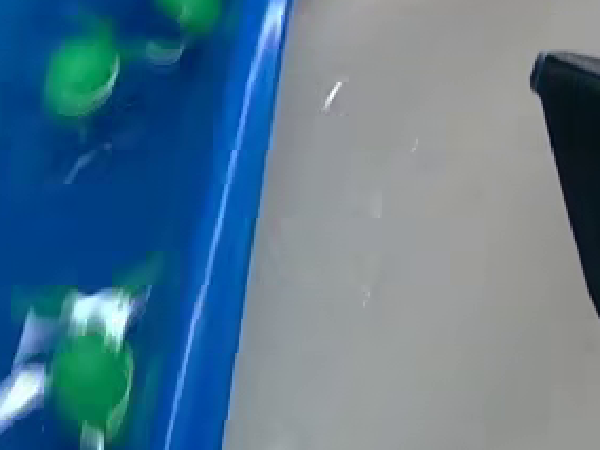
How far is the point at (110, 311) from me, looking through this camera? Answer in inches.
7.8 inches.

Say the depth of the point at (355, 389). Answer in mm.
224 millimeters.

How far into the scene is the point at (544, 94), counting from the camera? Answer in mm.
101 millimeters.

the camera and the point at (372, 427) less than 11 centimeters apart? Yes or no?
No.

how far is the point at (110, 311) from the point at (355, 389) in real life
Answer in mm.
68 millimeters.

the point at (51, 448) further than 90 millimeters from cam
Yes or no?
Yes.

